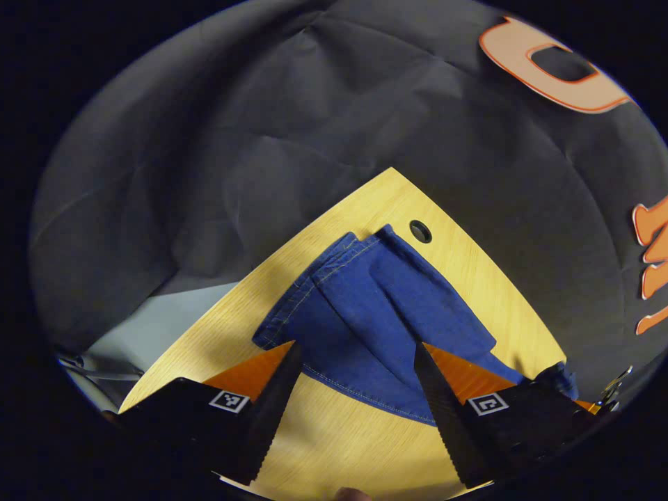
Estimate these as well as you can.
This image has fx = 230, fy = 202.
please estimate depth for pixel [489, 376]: Approx. 7.1 centimetres.
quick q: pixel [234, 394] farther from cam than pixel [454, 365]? No.
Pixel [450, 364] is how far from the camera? Approx. 9.3 centimetres.
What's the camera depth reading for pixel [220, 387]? Approx. 7.2 centimetres.
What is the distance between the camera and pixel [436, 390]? Approx. 8.2 centimetres.
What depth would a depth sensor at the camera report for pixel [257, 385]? Approx. 8.1 centimetres.
